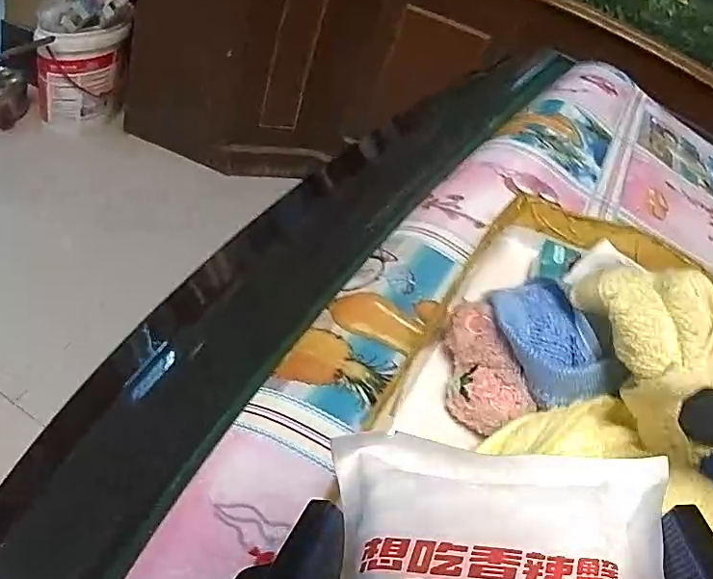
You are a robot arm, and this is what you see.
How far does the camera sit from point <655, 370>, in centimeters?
17.9
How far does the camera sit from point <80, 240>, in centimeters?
134.6
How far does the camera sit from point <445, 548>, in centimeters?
10.5
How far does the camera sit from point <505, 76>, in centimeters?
54.9
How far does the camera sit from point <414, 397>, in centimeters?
22.8
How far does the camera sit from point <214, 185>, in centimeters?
159.7
